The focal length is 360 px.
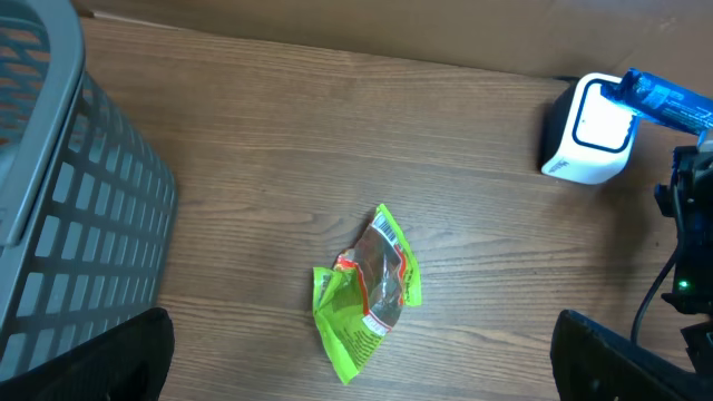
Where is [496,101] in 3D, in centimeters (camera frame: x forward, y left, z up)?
(53.8, -20.5, 14.9)

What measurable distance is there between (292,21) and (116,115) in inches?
11.49

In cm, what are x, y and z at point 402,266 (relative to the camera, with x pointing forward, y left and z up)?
(42.2, -5.1, -7.6)

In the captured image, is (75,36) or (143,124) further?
(143,124)

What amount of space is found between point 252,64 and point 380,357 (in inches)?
17.52

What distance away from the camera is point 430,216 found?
49.0 centimetres

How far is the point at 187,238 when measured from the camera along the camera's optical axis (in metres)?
0.467

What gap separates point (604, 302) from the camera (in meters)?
0.473

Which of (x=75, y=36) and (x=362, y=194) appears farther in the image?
(x=362, y=194)

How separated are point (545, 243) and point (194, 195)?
0.477 metres

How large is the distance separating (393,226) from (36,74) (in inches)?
15.03

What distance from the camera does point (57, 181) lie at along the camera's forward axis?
23.8cm

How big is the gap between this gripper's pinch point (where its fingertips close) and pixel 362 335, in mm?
323

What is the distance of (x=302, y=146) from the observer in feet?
1.658

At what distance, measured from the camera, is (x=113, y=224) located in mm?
317

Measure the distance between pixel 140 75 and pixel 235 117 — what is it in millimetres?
156

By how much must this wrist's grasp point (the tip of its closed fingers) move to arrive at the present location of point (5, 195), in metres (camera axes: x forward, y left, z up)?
(0.107, 0.199, 0.037)

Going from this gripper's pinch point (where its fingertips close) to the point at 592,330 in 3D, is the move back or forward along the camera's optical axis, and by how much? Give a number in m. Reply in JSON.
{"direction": "back", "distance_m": 0.018}

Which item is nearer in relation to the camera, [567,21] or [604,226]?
[567,21]

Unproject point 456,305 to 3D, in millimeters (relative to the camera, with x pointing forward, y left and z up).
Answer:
(463, -125, -133)

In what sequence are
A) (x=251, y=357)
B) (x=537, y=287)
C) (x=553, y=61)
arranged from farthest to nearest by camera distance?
(x=553, y=61) > (x=537, y=287) > (x=251, y=357)

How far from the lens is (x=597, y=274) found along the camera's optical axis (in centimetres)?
48.2

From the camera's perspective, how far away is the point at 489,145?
52.0cm

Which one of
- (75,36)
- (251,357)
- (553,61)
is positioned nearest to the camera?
(75,36)

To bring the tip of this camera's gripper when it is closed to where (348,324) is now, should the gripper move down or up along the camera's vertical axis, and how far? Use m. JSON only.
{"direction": "down", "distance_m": 0.102}

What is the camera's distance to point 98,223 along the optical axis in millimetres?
295

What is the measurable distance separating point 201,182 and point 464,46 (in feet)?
1.354
